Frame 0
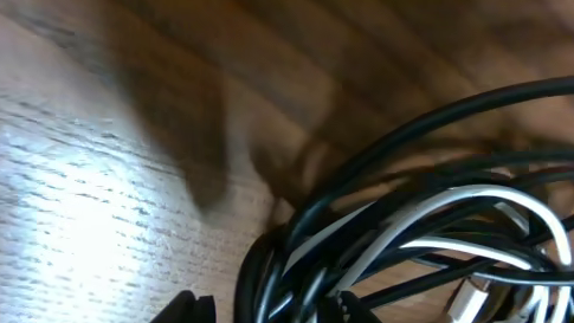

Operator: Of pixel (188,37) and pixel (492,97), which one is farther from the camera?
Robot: pixel (492,97)
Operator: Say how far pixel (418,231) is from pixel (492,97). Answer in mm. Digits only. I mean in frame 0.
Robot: 44
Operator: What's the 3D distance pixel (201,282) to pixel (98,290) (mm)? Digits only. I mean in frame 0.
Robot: 31
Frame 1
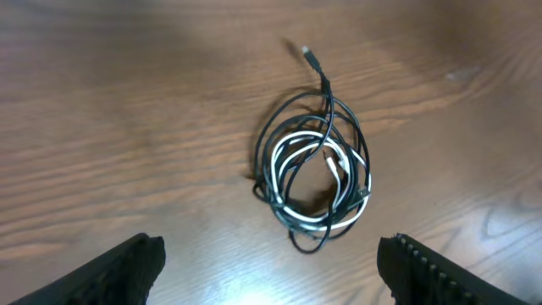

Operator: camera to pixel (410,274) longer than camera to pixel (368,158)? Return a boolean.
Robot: false
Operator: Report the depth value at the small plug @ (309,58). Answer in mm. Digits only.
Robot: 344
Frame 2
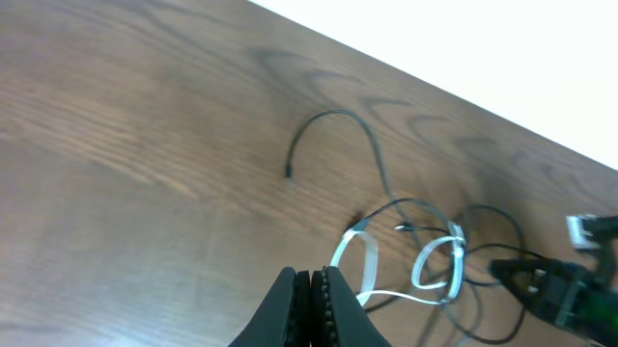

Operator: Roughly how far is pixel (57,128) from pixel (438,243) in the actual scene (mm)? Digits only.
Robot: 571
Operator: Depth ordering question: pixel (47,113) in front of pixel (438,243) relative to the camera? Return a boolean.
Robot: true
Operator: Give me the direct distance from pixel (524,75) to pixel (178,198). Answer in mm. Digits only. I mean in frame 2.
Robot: 601
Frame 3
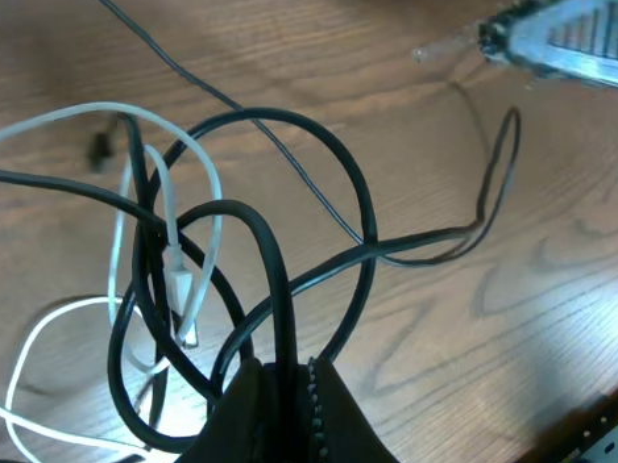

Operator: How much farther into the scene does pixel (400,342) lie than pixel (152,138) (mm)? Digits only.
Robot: 75
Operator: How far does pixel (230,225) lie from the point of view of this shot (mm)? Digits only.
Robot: 342
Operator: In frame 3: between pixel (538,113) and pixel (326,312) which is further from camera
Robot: pixel (538,113)
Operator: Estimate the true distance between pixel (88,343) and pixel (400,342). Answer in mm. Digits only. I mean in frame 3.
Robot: 261
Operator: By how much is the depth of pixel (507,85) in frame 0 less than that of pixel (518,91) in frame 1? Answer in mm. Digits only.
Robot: 384
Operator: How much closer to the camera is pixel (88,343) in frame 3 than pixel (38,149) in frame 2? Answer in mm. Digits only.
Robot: 80
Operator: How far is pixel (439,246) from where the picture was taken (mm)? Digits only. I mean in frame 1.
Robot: 402
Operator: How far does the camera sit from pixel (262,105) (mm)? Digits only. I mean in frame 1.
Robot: 334
